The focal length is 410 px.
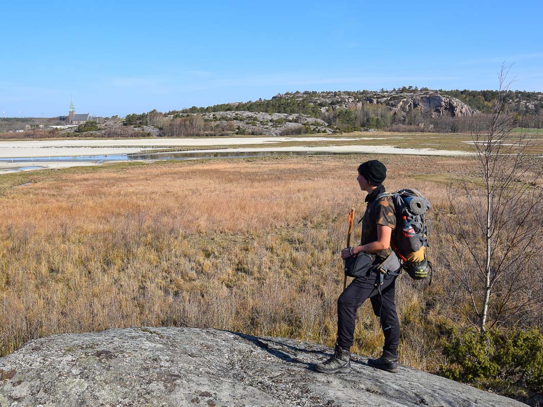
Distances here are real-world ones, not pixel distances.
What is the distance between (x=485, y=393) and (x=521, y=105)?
549cm

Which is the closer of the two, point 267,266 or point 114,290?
point 114,290

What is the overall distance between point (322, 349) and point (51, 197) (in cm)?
2194

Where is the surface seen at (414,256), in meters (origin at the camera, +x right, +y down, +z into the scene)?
(1.41, 0.53, 4.03)

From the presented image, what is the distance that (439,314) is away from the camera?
7.54 m

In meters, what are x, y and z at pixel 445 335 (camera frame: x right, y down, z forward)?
(2.89, 2.19, 6.80)

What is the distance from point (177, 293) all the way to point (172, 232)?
201 inches

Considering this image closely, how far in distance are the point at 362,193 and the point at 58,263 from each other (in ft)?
52.8

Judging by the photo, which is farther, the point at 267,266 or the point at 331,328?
the point at 267,266

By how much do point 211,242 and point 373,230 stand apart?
962cm

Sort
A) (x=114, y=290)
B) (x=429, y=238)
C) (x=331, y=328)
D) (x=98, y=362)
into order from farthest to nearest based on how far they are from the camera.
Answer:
(x=429, y=238), (x=114, y=290), (x=331, y=328), (x=98, y=362)

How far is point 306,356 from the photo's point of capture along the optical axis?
4.13m

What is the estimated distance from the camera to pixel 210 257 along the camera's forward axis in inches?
444

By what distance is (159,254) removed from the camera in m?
11.3

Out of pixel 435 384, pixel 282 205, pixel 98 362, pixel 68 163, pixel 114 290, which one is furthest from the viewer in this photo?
pixel 68 163

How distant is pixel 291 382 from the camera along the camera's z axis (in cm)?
321

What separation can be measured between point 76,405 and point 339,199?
1847 centimetres

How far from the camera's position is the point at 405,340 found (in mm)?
6508

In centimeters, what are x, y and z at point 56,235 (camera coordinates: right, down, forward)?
(-688, 102, 1286)

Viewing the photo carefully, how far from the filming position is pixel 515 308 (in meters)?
6.89

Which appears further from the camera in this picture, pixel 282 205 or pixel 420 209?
pixel 282 205

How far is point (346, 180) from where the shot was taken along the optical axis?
29.9 metres

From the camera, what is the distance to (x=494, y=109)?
5.75m
